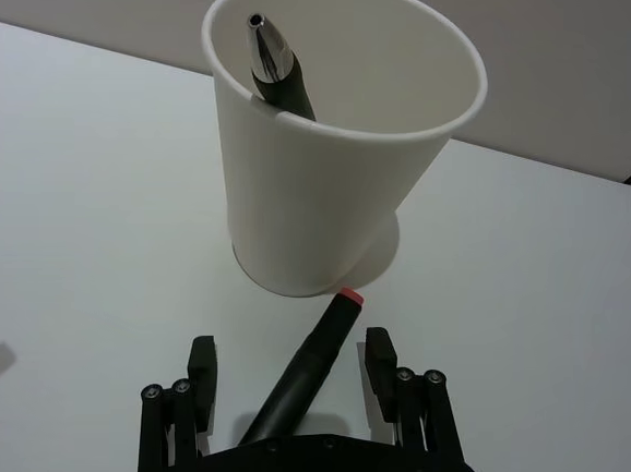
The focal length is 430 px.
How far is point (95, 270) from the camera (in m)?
0.217
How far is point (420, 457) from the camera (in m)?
0.129
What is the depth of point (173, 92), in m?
0.289
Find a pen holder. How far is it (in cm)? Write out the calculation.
Position in the image: (318, 190)
Edges: (220, 146), (480, 108)
Apparent size = sqrt((480 - 220)**2 + (146 - 108)**2) = 263 px
True size ~ 8.4 cm
Distance from the camera = focal length * true size / apparent size = 430 * 8.4 / 263 = 13.7 cm
